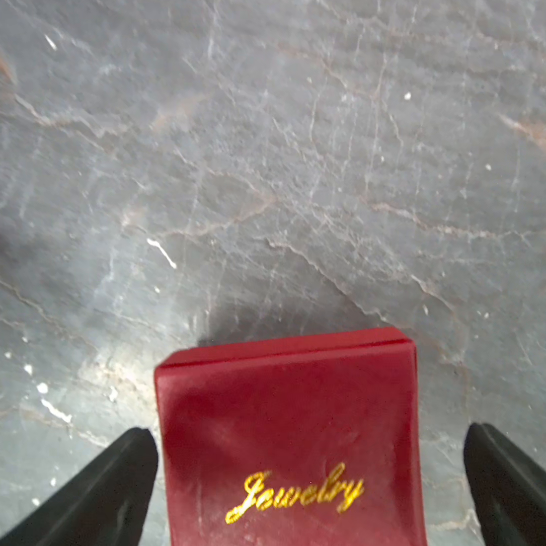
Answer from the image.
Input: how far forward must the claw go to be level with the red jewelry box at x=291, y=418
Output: 0.4 inches
